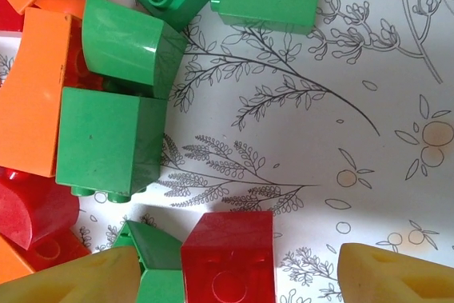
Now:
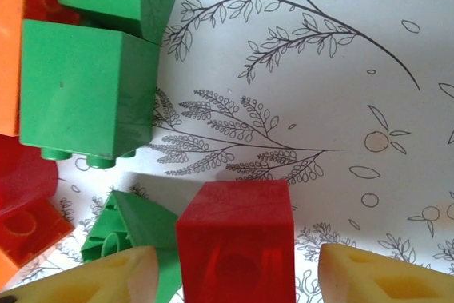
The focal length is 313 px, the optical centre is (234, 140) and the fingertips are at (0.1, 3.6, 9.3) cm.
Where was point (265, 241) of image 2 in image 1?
[253, 263]
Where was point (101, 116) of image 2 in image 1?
[121, 161]
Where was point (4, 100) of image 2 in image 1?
[44, 149]
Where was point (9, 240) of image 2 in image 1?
[39, 263]
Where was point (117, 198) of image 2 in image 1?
[130, 227]
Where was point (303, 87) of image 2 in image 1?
[284, 134]
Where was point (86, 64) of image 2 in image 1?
[110, 121]
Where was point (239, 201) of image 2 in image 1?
[232, 229]
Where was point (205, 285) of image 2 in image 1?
[204, 301]
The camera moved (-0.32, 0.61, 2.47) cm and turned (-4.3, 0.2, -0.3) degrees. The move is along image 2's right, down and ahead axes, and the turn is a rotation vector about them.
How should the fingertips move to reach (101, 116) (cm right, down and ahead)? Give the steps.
In image 1: (121, 161)
Lens distortion: small
With the camera's turn undone = (121, 161) rotated by (4.3, -0.2, 0.3) degrees = (120, 137)
Disparity in y = 137 - 116 = 21 px
Pixels from centre = 137 - 140 = -3 px
Depth = (focal length * move down - pixels from centre * move ahead) / disparity = (313 * 0.61 - (-3) * 2.47) / 21 = (190.93 - (-7.41)) / 21 = 198.34 / 21 = 9.4 cm
Right of the camera = (x - centre x) * depth / focal length = (101 - 234) * 9.4 / 313 = -4.0 cm
Down from the camera = (y - centre y) * depth / focal length = (116 - 140) * 9.4 / 313 = -0.7 cm
Offset = (right, down, depth) - fingertips = (-4.0, -0.7, 9.4) - (0.1, 3.6, 9.3) = (-4.1, -4.3, 0.1) cm
Between the fingers? no
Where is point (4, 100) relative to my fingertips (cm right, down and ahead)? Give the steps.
In image 1: (44, 149)
Lens distortion: small
With the camera's turn undone = (44, 149) rotated by (4.3, -0.2, 0.3) degrees = (42, 124)
Disparity in x = 42 - 4 = 38 px
Pixels from centre = 42 - 234 = -192 px
Depth = (focal length * move right - pixels from centre * move ahead) / disparity = (313 * (-0.32) - (-192) * 2.47) / 38 = (-100.16 - (-474.24)) / 38 = 374.08 / 38 = 9.8 cm
Right of the camera ≈ -7.4 cm
Down from the camera ≈ -1.3 cm
Offset = (right, down, depth) - fingertips = (-7.4, -1.3, 9.8) - (0.1, 3.6, 9.3) = (-7.5, -4.9, 0.5) cm
Between the fingers? no
